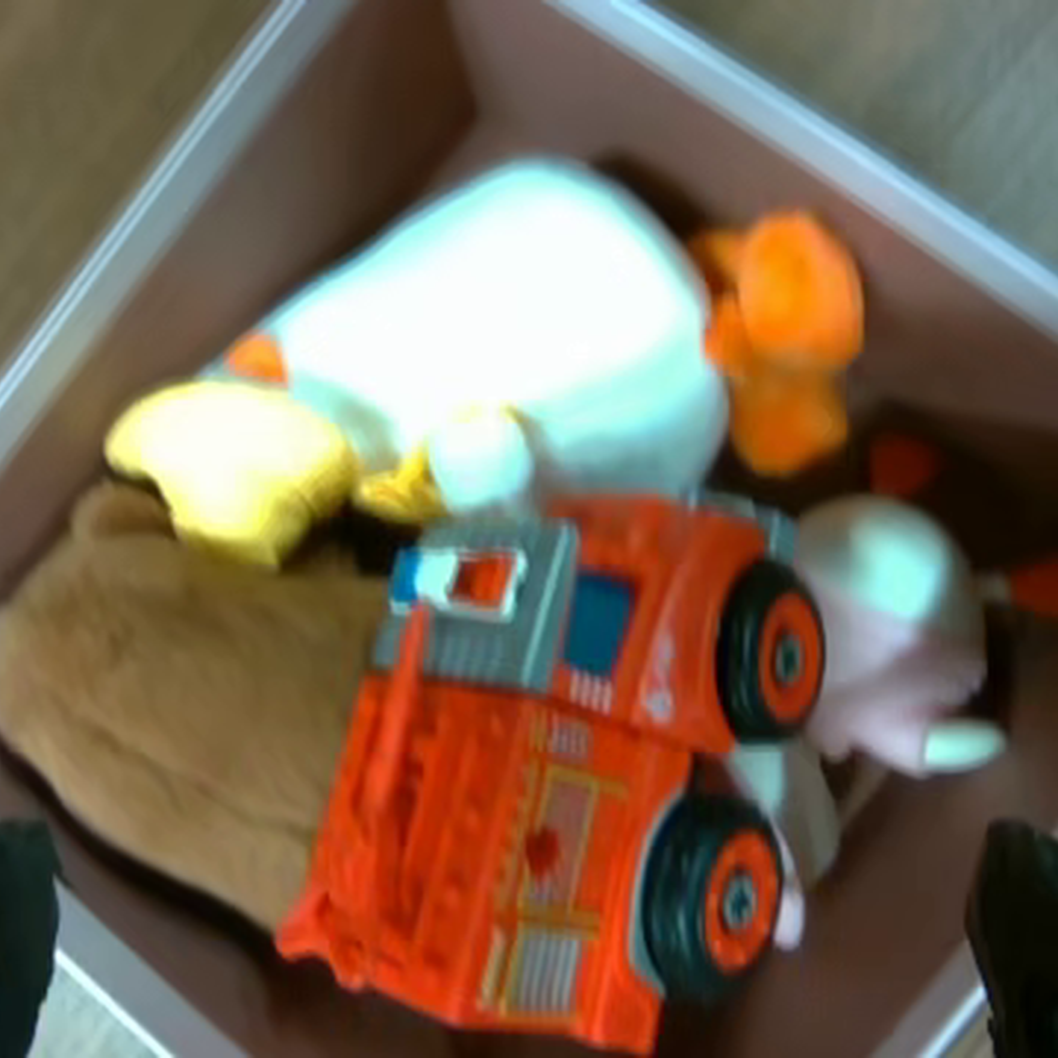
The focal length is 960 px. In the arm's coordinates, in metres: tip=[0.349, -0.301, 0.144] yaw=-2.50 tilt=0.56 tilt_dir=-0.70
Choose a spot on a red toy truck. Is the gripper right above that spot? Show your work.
Red toy truck: pixel (548, 886)
Where the gripper would land: (557, 787)
Gap right in the picture ~ -0.001 m
Gap up in the picture ~ -0.014 m
Picture right, in the arm's axes = (cos(yaw), sin(yaw)) = (cos(-2.50), sin(-2.50)) = (-0.801, -0.598)
Picture up, in the arm's axes = (-sin(yaw), cos(yaw)) = (0.598, -0.801)
Move = gap right * picture right + gap up * picture up = -0.001 * (-0.801, -0.598) + (-0.014) * (0.598, -0.801) = (-0.008, 0.012) m
Goal = tip + move = (0.349, -0.301) + (-0.008, 0.012) = (0.341, -0.289) m
Distance to move = sqrt((-0.008)**2 + 0.012**2) = 0.014 m
Lined up (within 0.02 m)? 0.014 < 0.02, so yes
